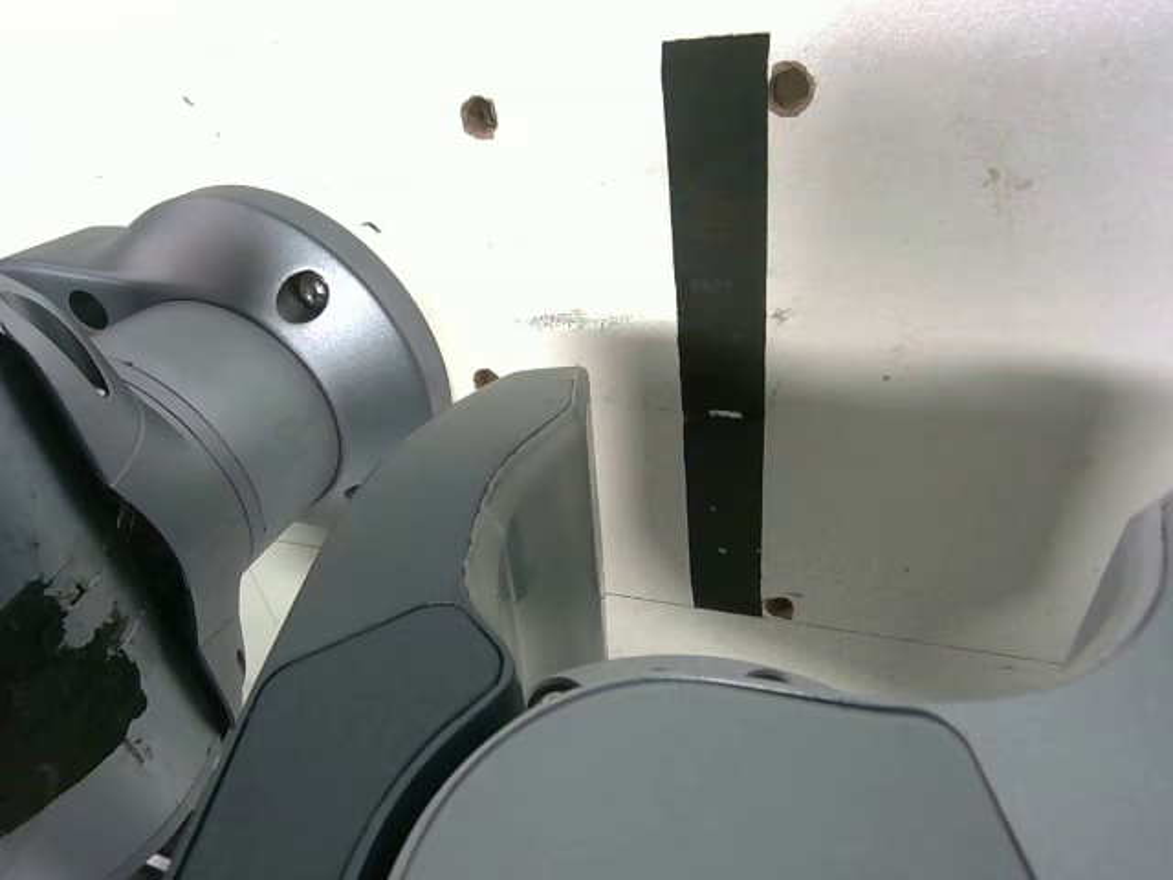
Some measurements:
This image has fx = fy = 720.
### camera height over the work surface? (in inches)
6 inches

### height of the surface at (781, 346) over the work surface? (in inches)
0 inches

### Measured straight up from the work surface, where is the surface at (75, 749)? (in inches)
4 inches

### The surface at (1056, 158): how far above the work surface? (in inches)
0 inches

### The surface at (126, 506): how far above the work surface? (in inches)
3 inches

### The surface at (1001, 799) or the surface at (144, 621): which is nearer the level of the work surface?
the surface at (144, 621)

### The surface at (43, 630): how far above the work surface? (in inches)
4 inches

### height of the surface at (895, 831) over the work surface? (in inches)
5 inches

